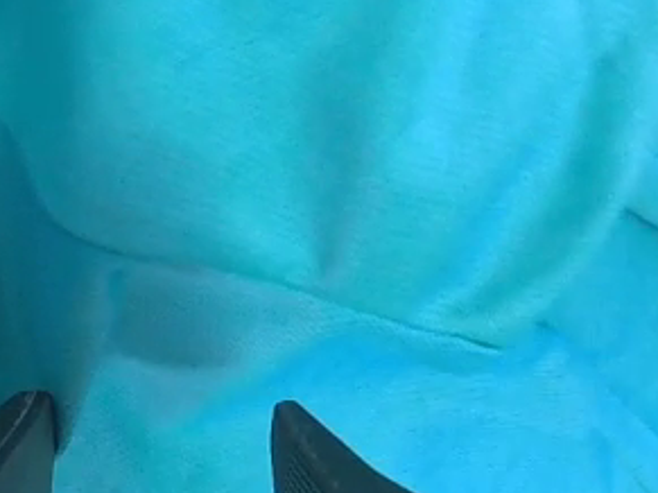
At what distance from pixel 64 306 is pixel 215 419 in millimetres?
37

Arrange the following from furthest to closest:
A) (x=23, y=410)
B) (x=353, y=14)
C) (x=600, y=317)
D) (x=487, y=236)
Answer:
(x=600, y=317), (x=487, y=236), (x=353, y=14), (x=23, y=410)

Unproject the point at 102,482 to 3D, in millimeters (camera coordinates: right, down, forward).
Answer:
(-44, 46, 167)

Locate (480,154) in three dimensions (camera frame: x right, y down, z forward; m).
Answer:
(0.027, -0.016, 0.171)

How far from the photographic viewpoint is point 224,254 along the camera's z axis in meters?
0.16

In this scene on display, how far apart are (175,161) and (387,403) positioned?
0.07 meters

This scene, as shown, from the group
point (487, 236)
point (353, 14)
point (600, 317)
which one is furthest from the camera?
point (600, 317)

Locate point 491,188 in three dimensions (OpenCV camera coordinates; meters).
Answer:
(0.030, -0.010, 0.175)

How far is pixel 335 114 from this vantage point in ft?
0.52

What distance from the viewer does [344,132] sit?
0.519 ft

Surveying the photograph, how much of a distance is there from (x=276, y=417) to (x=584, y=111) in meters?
0.09

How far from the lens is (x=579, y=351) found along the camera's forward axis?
212 mm

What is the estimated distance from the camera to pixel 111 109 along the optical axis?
0.14 meters

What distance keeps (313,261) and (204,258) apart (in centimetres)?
2.0

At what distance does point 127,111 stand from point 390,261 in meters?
0.06

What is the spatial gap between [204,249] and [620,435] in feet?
0.39

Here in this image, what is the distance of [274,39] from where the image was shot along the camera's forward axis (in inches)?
5.86

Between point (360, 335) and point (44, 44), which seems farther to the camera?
point (360, 335)

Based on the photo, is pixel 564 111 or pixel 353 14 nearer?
pixel 353 14

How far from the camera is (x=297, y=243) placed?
162mm

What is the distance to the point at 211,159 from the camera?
0.15 metres

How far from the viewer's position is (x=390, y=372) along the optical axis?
7.34 inches

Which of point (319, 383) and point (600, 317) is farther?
point (600, 317)
